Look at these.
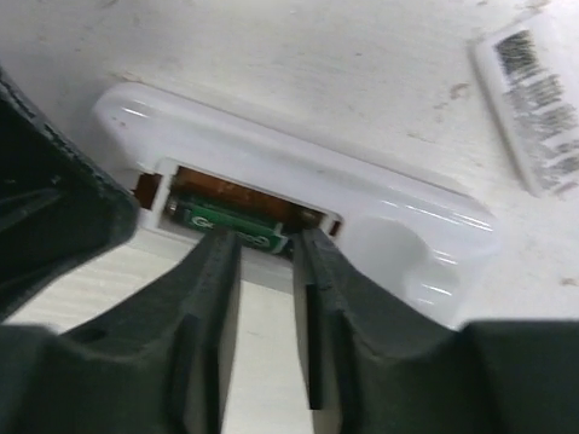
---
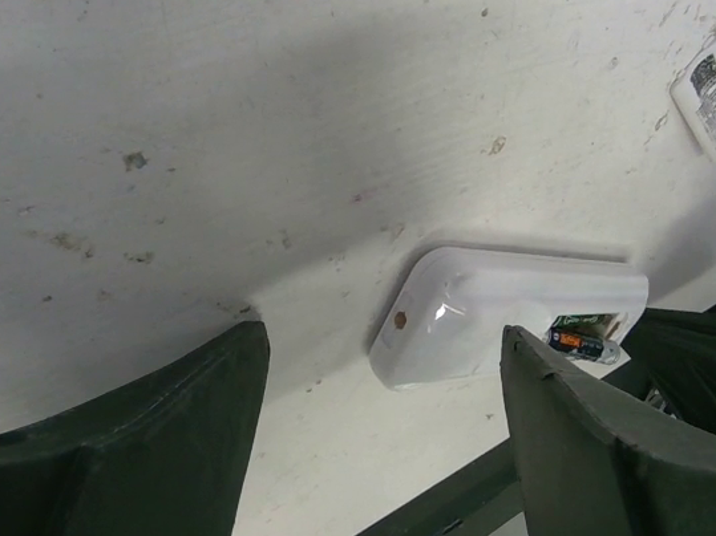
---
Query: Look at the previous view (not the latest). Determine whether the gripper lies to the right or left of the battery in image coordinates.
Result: right
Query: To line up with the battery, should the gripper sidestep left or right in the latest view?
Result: right
